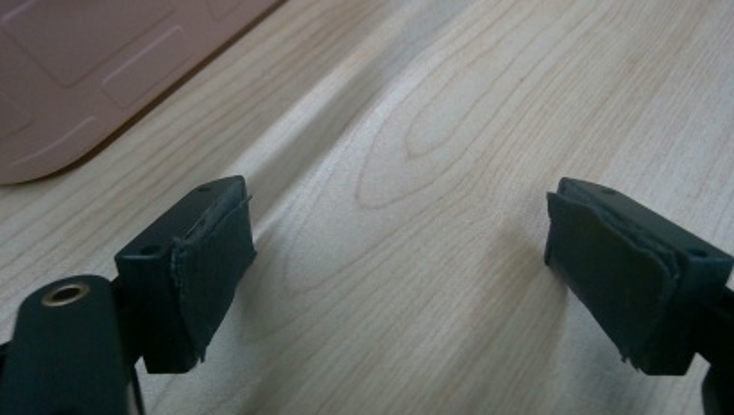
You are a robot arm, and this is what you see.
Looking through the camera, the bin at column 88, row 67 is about 9.7 centimeters away.
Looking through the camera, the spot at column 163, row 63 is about 11.3 centimeters away.
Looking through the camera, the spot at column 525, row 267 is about 10.2 centimeters away.
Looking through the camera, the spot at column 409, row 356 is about 9.3 centimeters away.
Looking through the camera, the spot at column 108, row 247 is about 10.5 centimeters away.
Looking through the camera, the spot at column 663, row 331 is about 6.3 centimeters away.
